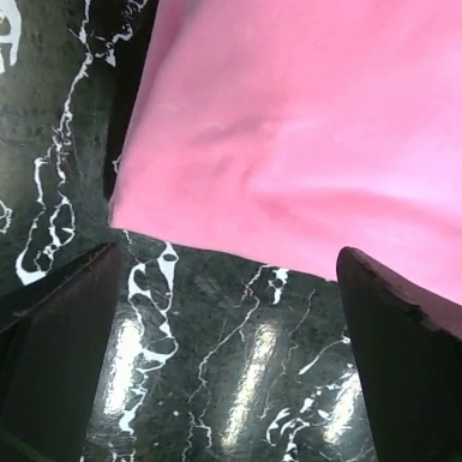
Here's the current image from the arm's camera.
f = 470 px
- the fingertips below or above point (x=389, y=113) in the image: Below.
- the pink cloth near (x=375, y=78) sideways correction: Right by 5.9 centimetres.
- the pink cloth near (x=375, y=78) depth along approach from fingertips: 8.1 centimetres.
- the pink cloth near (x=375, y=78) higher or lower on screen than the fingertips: Higher.
